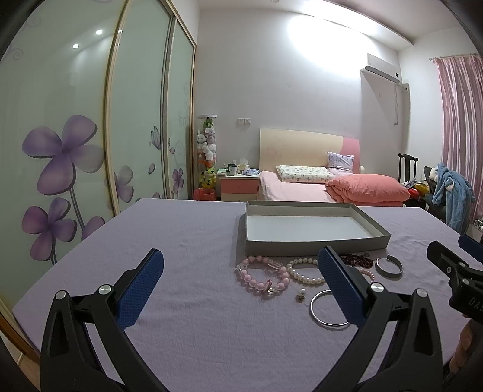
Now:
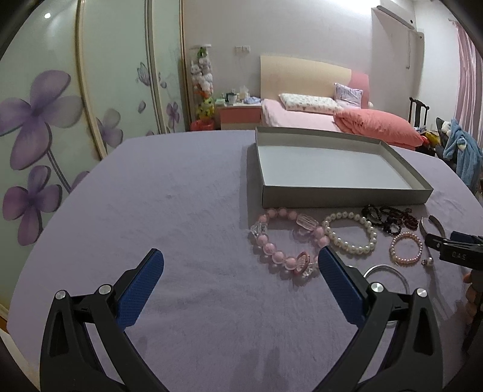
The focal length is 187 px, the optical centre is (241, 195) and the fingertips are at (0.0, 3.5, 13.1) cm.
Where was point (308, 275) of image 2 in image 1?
[272, 294]
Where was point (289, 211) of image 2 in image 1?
[264, 257]
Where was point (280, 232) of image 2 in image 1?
[256, 270]
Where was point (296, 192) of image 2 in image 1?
[270, 245]
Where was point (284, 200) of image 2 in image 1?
[260, 251]
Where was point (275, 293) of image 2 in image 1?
[249, 303]
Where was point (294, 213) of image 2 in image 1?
[266, 258]
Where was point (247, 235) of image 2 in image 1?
[234, 271]
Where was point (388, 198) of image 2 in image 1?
[347, 246]
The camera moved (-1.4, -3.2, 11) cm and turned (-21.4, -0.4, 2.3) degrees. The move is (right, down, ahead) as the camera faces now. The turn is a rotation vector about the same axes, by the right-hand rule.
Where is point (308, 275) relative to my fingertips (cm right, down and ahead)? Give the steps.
In image 1: (272, 294)
Lens distortion: too large to triangulate
Estimated depth ~ 15.5 cm
Right of the camera ~ 6.3 cm
Down from the camera ~ 7.5 cm
From the fingertips = (right, down, depth) - fingertips = (6.3, 7.5, 15.5) - (0.0, 3.5, 13.1) = (6.3, 4.0, 2.4) cm
Would the fingertips close on that exact spot? no
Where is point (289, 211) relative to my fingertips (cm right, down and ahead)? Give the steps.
In image 1: (264, 257)
Lens distortion: too large to triangulate
Estimated depth ~ 21.1 cm
Right of the camera ~ 5.7 cm
Down from the camera ~ 1.8 cm
From the fingertips = (right, down, depth) - fingertips = (5.7, 1.8, 21.1) - (0.0, 3.5, 13.1) = (5.7, -1.7, 8.0) cm
Would the fingertips close on that exact spot? no
